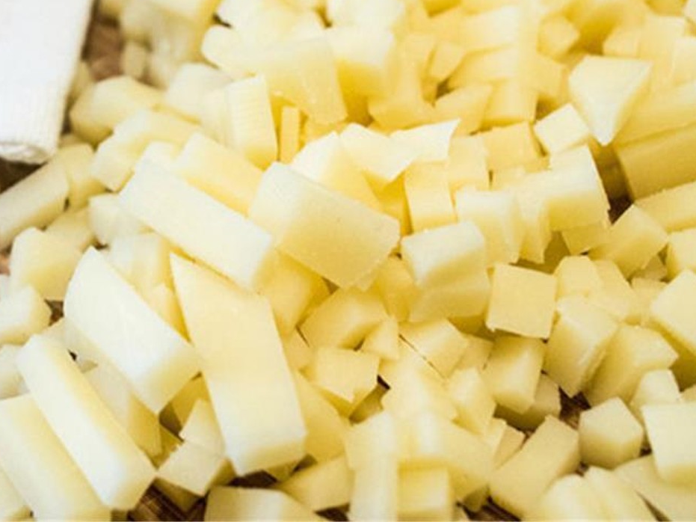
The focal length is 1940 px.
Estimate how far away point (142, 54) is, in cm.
28.9
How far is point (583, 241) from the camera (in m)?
0.253
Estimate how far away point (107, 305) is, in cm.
23.8
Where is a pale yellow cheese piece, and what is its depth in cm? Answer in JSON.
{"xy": [241, 369], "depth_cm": 23.2}
